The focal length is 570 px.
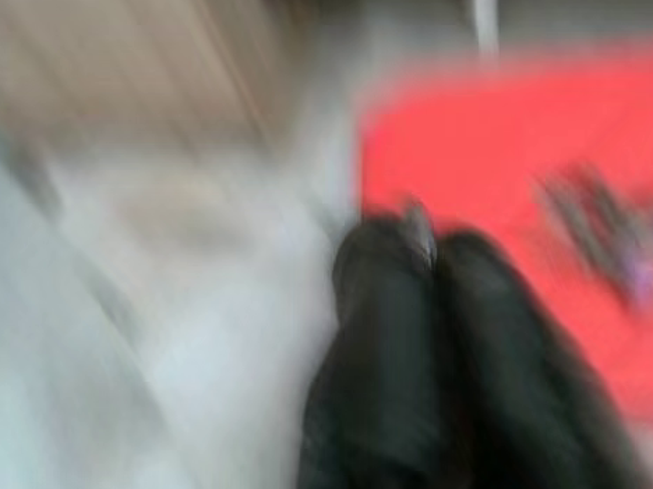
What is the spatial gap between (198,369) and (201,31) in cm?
52.0

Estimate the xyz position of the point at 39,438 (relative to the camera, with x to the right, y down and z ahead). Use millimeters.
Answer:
(-439, 299, 883)

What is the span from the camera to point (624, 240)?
0.339 meters

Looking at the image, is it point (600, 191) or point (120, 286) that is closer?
point (600, 191)

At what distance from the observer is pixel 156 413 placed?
34.32 inches

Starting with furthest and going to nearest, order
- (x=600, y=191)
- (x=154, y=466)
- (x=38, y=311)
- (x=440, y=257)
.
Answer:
(x=38, y=311), (x=154, y=466), (x=600, y=191), (x=440, y=257)

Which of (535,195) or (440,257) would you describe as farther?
(535,195)

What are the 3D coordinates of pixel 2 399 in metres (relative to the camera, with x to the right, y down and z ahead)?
(-0.518, 0.250, 0.928)

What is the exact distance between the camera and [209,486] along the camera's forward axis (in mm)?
795

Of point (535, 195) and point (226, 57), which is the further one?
point (226, 57)

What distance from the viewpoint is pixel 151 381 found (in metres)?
0.903

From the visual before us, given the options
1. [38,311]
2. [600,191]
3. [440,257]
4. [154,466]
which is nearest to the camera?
[440,257]

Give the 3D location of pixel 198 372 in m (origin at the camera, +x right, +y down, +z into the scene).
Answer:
(-0.201, 0.204, 0.897)

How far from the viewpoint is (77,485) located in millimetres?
833

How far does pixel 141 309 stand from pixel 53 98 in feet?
1.293

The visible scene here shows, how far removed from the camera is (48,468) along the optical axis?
0.854 metres

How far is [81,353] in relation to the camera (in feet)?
3.124

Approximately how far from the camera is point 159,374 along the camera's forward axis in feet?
2.975

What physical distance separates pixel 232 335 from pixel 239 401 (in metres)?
0.115

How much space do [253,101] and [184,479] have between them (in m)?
0.643

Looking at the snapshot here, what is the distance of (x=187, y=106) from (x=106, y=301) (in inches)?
14.39

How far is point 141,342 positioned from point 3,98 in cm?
49.8

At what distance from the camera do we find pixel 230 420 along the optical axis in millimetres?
844
